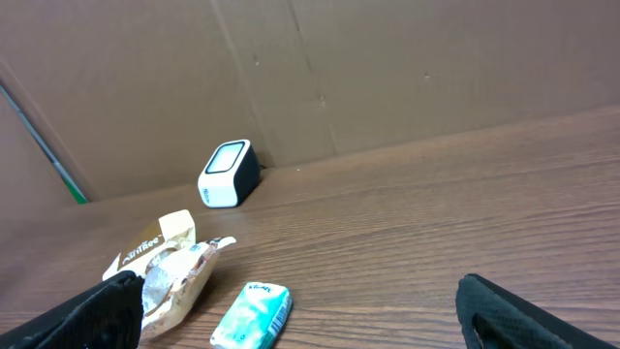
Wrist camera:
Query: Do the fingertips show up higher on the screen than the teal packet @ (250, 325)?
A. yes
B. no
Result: A.
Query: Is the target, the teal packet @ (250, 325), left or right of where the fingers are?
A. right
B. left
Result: B.
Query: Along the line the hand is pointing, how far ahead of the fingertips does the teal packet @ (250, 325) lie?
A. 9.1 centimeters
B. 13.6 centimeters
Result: B.
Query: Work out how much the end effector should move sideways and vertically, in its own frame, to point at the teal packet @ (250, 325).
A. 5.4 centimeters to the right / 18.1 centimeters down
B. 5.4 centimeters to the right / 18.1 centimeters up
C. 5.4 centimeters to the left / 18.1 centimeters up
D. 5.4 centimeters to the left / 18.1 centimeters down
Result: D.
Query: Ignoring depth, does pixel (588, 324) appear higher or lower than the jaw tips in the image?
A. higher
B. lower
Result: B.
